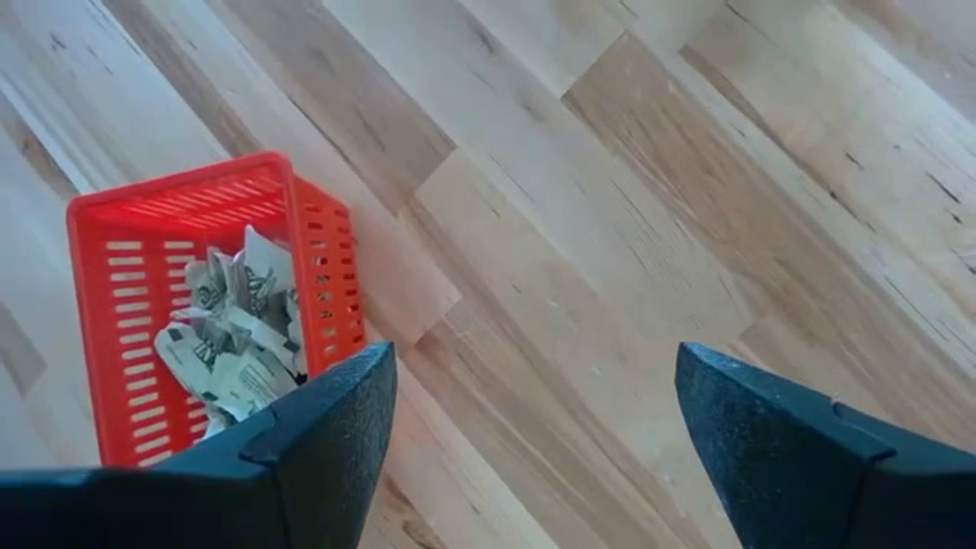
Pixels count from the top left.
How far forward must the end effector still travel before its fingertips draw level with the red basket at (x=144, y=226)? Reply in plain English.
The forward distance from the fingertips along the tool axis to the red basket at (x=144, y=226) is 0.13 m.
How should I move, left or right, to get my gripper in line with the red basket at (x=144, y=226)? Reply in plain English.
With respect to the fingers, the red basket at (x=144, y=226) is located on the left.
